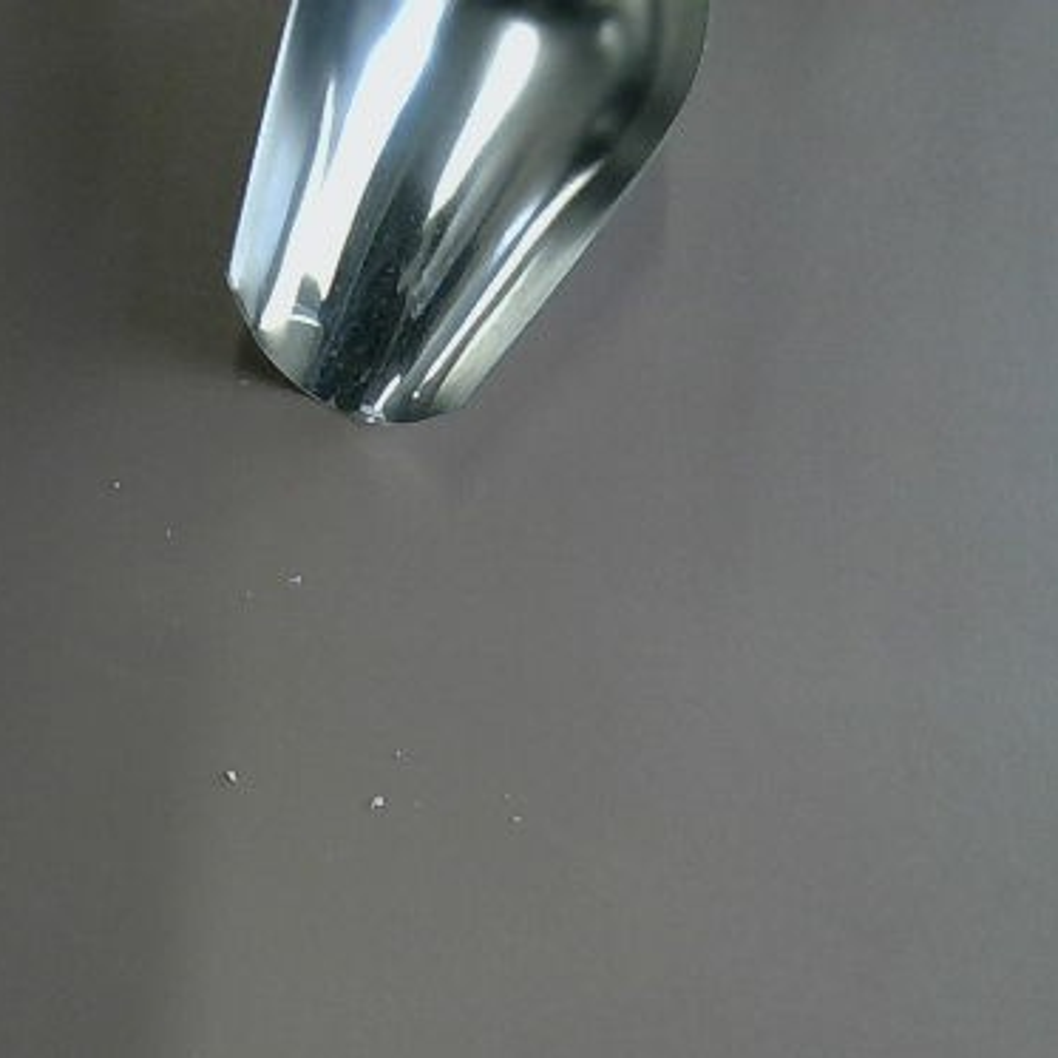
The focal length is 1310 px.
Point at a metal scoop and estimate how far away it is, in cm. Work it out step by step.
Pixel: (452, 143)
Edge pixels: (259, 146), (599, 225)
Span in the image = √((599 - 259)² + (225 - 146)²) = 349 px
Physical span ≈ 8.7 cm
Depth = focal length × physical span / span in the image = 1310 × 8.7 / 349 = 32.7 cm
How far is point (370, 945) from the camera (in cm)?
35.8
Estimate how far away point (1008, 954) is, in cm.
36.2
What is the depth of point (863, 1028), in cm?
36.2
